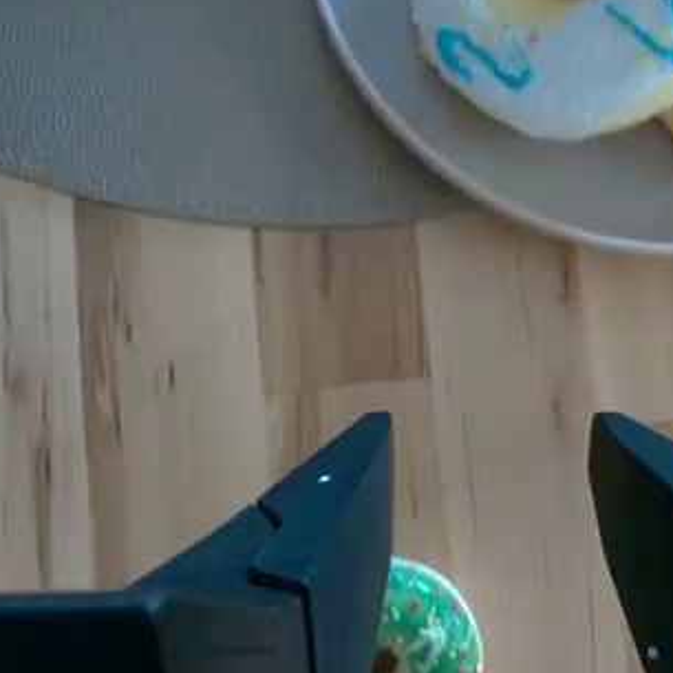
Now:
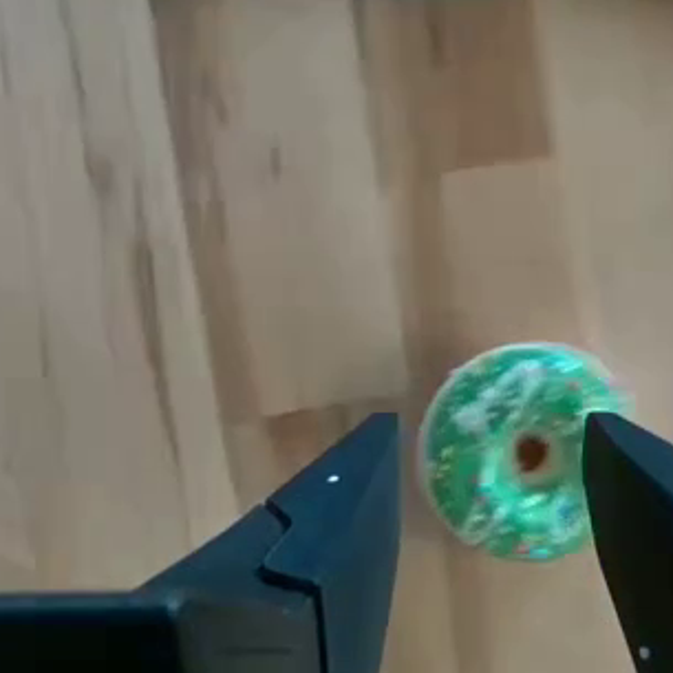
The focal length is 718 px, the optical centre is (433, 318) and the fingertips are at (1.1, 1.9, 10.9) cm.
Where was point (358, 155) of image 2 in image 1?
[246, 370]
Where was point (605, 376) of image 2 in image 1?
[446, 599]
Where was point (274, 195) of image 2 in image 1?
[167, 404]
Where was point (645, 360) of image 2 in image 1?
[506, 572]
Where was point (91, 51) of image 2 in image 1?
[20, 277]
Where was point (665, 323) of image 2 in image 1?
[530, 537]
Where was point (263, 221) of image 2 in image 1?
[155, 428]
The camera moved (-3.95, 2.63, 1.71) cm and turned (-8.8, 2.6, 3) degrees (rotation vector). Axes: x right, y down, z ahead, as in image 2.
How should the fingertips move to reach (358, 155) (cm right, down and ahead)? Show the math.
In image 1: (246, 370)
Lens distortion: small
Without the rotation = (246, 370) rotated by (8.8, -2.6, -3) degrees = (211, 270)
Shift in x = 211 − 358 = -147 px
Pixels from centre = 211 − 433 = -222 px
Depth = (focal length × move right − pixels from centre × move ahead) / shift = (718 × (-3.95) − (-222) × 1.71) / (-147) = (-2836.1 − (-379.62)) / (-147) = -2456.48 / (-147) = 16.7 cm
Right of the camera = (x − centre x) × depth / focal length = (358 − 433) × 16.7 / 718 = -1.7 cm
Down from the camera = (y − centre y) × depth / focal length = (155 − 318) × 16.7 / 718 = -3.8 cm
From the fingertips = (right, down, depth) − fingertips = (-1.7, -3.8, 16.7) − (1.1, 1.9, 10.9) = (-2.8, -5.7, 5.8) cm
Between the fingers? no
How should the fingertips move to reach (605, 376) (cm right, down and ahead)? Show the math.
In image 1: (446, 599)
Lens distortion: small
Without the rotation = (446, 599) rotated by (8.8, -2.6, -3) degrees = (425, 478)
Shift in x = 425 − 605 = -180 px
Pixels from centre = 425 − 433 = -8 px
Depth = (focal length × move right − pixels from centre × move ahead) / shift = (718 × (-3.95) − (-8) × 1.71) / (-180) = (-2836.1 − (-13.68)) / (-180) = -2822.42 / (-180) = 15.7 cm
Right of the camera = (x − centre x) × depth / focal length = (605 − 433) × 15.7 / 718 = 3.8 cm
Down from the camera = (y − centre y) × depth / focal length = (376 − 318) × 15.7 / 718 = 1.3 cm
From the fingertips = (right, down, depth) − fingertips = (3.8, 1.3, 15.7) − (1.1, 1.9, 10.9) = (2.7, -0.6, 4.8) cm
Between the fingers? no
